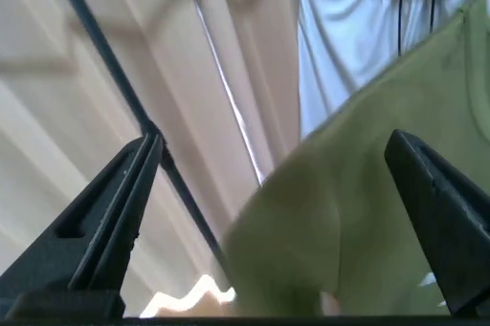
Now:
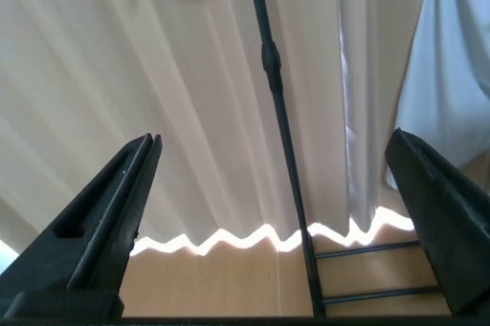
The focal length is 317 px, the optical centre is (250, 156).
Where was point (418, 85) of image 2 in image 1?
[313, 125]
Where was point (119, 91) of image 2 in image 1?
out of view
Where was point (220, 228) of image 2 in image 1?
[155, 294]
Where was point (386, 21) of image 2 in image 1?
[271, 70]
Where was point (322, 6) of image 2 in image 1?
[203, 67]
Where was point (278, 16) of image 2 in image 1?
[163, 80]
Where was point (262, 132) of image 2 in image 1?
[174, 193]
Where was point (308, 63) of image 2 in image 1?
[205, 120]
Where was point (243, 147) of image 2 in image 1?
[159, 210]
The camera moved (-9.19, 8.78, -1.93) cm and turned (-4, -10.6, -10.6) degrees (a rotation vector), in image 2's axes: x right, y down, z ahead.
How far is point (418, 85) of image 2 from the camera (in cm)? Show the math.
Same point in image 1: (313, 125)
Lens distortion: small
With the camera's turn undone = (313, 125) rotated by (4, 10.6, 10.6) degrees = (385, 119)
Disparity in y = 119 - 85 = 34 px
Pixels from centre = 119 - 156 = -37 px
Depth = (focal length · move down - pixels from centre · move ahead) / disparity = (317 · 8.78 - (-37) · (-1.93)) / 34 = (2783.26 - 71.41) / 34 = 2711.85 / 34 = 79.8 cm
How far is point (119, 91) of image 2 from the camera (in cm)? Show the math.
Same point in image 1: out of view, so can't triangulate
Depth ≈ 87.2 cm
